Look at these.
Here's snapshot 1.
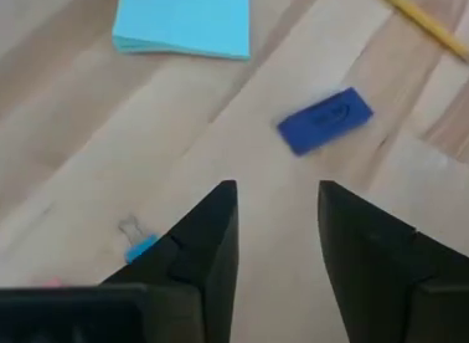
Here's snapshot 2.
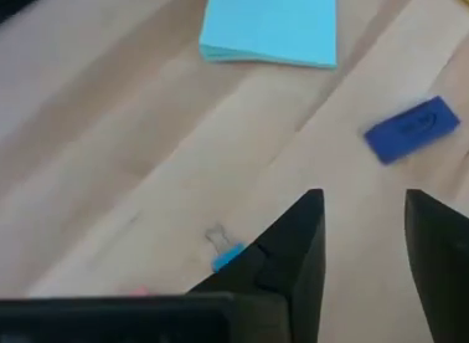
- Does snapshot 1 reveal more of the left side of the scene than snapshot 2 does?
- No
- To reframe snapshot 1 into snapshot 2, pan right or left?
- Left
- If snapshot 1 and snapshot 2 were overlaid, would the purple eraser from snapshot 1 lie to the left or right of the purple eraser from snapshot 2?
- Left
